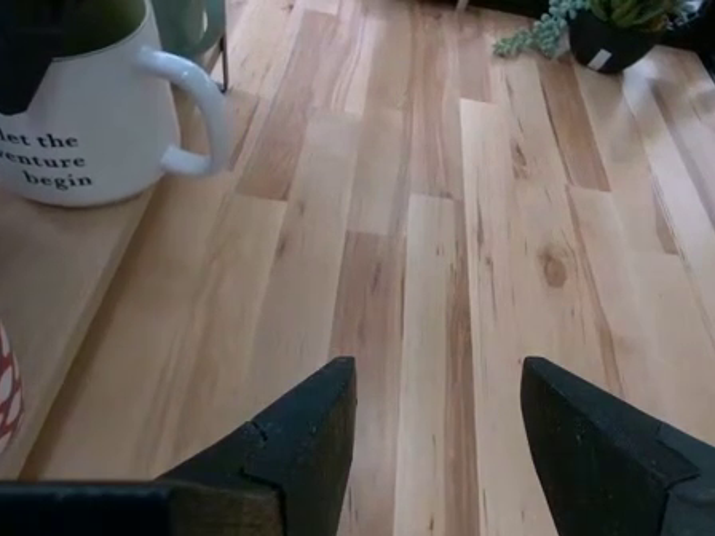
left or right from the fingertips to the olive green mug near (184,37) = left
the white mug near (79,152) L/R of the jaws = left
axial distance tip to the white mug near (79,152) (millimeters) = 161
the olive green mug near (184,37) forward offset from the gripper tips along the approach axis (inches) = 9.9
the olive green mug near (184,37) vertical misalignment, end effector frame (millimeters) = up by 95
